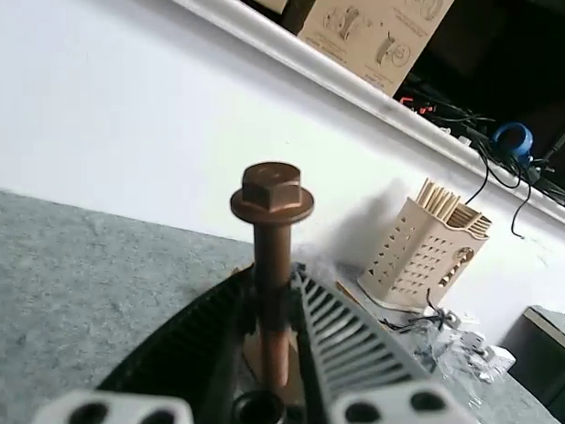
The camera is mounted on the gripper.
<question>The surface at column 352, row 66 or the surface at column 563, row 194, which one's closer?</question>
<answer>surface at column 352, row 66</answer>
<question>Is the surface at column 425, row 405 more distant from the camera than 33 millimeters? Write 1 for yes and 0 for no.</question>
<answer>1</answer>
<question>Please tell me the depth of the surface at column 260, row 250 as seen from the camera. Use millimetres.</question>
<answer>108</answer>
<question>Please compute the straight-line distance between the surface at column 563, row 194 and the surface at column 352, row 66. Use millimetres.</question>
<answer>754</answer>
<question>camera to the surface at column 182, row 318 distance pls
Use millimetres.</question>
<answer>105</answer>
